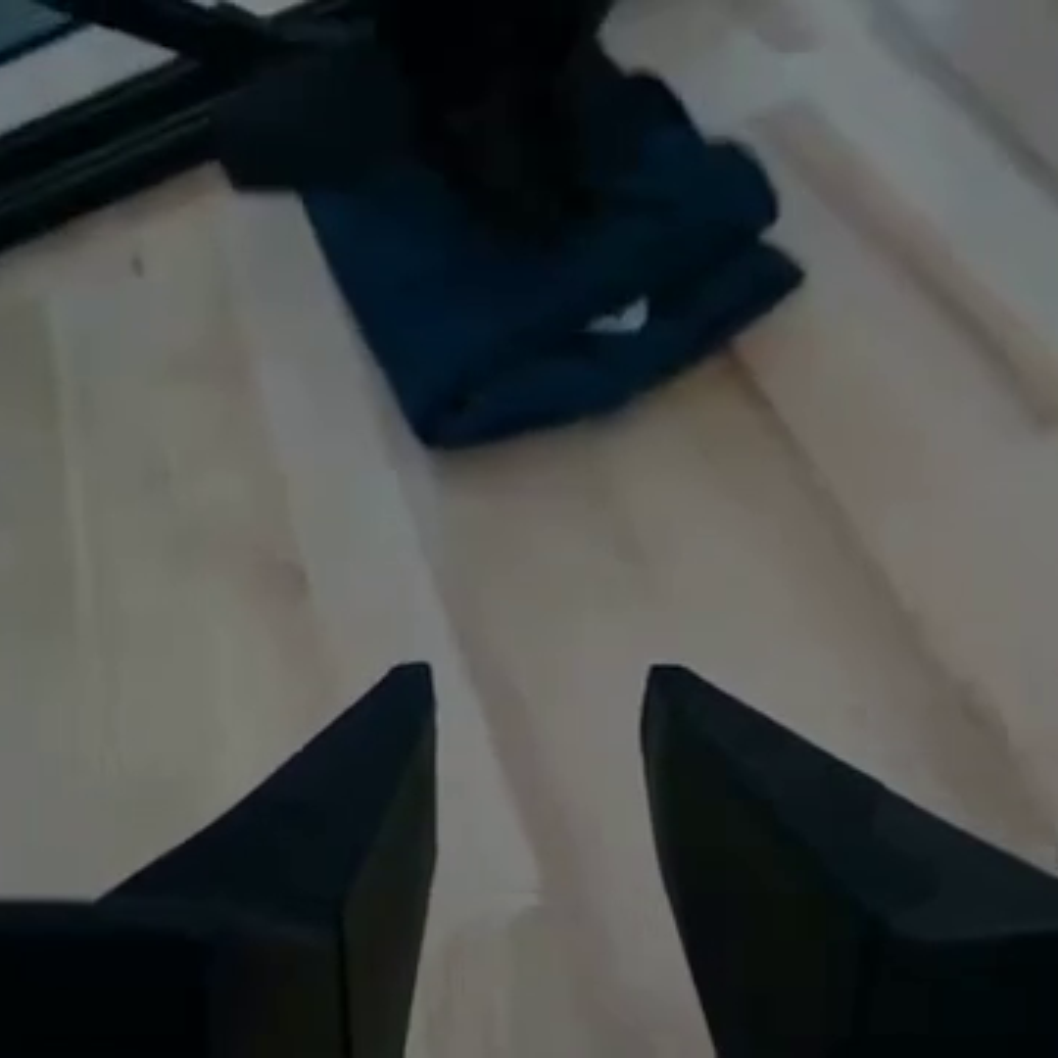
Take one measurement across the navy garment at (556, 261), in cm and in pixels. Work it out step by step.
Physical size ≈ 17.0 cm
Endpoints: (366, 334), (767, 182)
Apparent size = √((767 − 366)² + (334 − 182)²) = 429 px
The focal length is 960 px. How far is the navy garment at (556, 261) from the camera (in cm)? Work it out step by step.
Depth = focal length × physical size ÷ apparent size = 960 × 17.0 ÷ 429 = 38.0 cm
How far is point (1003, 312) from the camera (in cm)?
34.4
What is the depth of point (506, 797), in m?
0.30
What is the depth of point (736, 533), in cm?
32.7
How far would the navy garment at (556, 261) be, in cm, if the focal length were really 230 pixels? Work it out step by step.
Depth = focal length × physical size ÷ apparent size = 230 × 17.0 ÷ 429 = 9.1 cm
